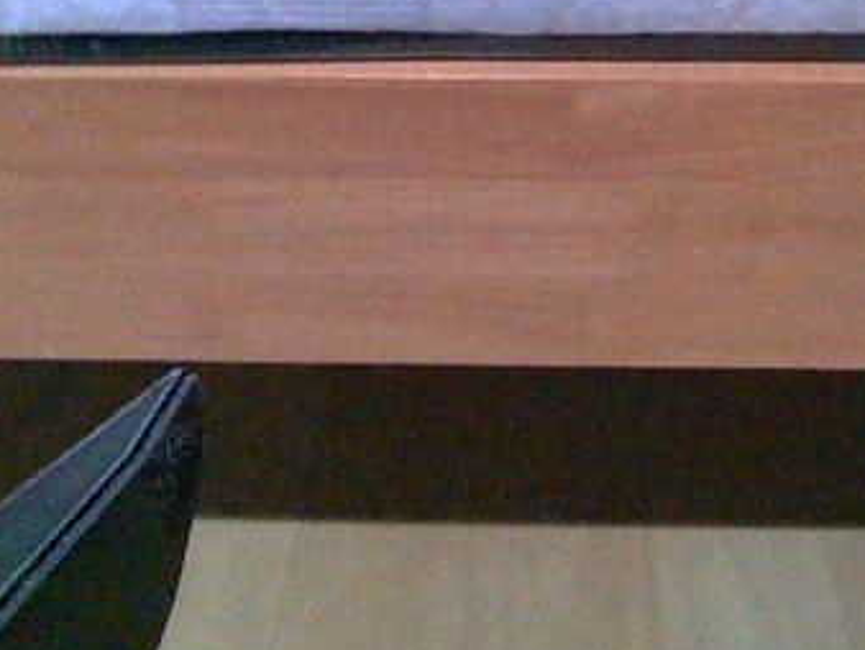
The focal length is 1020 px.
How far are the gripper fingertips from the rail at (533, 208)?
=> About 15.0 in straight-line.
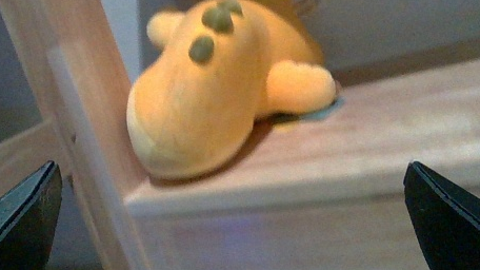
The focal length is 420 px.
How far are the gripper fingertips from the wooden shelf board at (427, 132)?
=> About 8.9 in straight-line.
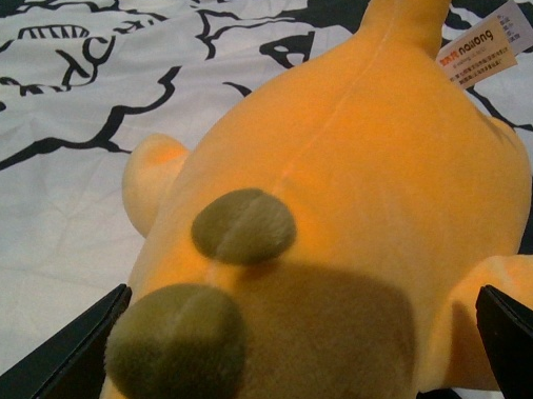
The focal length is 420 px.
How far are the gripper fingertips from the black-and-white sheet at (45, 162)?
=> About 10.4 in straight-line.
